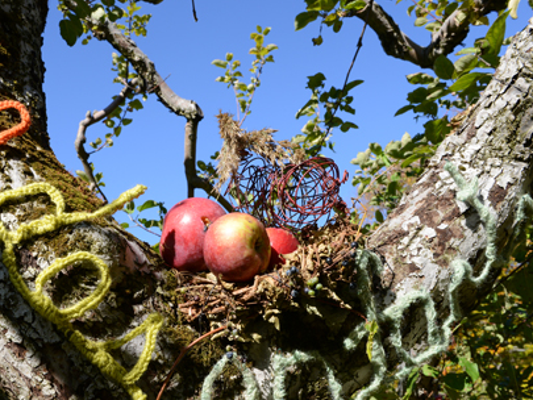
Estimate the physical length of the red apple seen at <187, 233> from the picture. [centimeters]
7.9

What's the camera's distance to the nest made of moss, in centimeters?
51.8

